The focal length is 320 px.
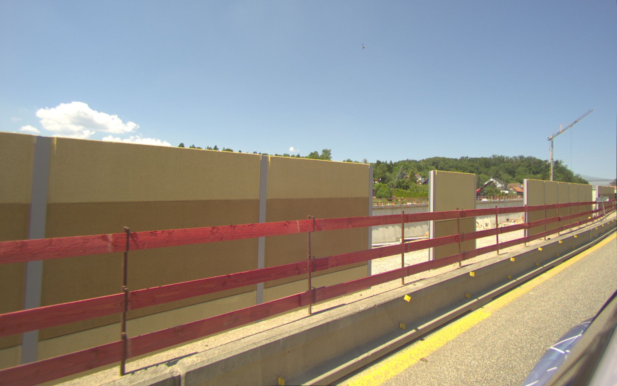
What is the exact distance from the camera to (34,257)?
5.97m

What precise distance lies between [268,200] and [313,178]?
6.16 ft

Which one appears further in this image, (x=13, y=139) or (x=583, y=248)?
(x=583, y=248)

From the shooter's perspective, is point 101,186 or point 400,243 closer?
point 101,186

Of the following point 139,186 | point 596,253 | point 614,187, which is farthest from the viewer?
point 614,187

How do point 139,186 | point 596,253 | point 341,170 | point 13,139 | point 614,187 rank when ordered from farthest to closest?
point 614,187 > point 341,170 > point 596,253 > point 139,186 > point 13,139

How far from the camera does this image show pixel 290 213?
9897mm

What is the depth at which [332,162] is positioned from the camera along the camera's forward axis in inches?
437

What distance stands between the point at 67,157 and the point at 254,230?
180 inches

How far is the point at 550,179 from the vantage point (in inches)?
1153

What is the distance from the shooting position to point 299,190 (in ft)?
33.3

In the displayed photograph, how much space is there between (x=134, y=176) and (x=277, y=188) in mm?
3874

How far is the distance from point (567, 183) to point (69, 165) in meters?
42.6

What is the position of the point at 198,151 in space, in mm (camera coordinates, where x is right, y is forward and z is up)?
(-2665, 8017, 916)

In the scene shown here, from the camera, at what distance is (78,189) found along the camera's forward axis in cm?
645

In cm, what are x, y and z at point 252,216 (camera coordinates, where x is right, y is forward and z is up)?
(-147, 901, -75)

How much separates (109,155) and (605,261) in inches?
431

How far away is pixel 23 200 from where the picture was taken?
5898mm

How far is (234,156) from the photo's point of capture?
343 inches

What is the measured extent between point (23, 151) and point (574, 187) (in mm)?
45914

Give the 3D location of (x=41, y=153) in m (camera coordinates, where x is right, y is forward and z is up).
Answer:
(-5.02, 6.08, 0.66)

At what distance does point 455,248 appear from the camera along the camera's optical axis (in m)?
16.8

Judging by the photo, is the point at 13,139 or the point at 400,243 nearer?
the point at 13,139
